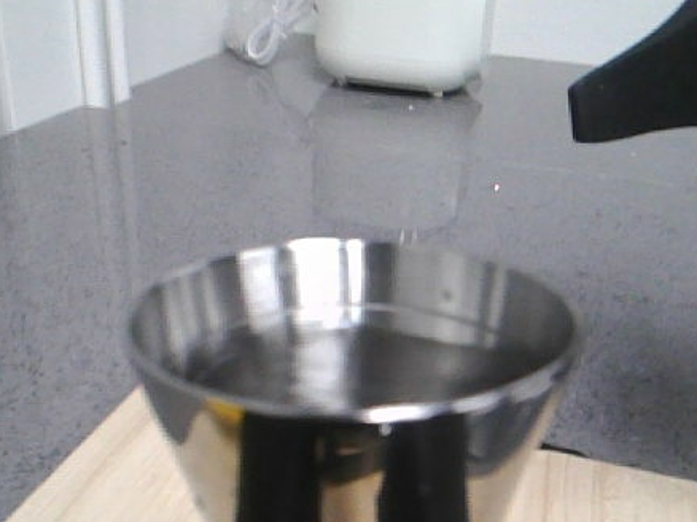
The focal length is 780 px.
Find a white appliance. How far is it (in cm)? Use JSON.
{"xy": [406, 43], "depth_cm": 91.7}
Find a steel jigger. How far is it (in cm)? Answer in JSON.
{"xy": [354, 393], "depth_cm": 10.0}
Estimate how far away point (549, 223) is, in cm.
61.4
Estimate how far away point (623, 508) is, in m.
0.30
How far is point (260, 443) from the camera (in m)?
0.07
